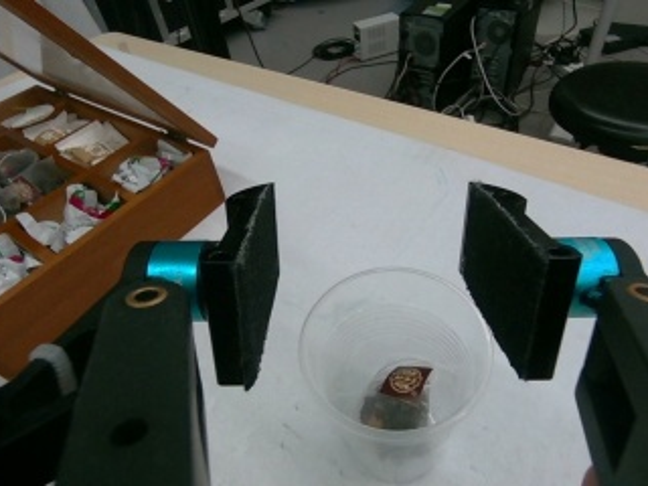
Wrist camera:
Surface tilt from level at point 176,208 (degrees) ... 89°
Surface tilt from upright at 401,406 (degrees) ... 47°
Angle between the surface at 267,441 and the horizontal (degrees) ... 0°
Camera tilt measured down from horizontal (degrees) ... 46°
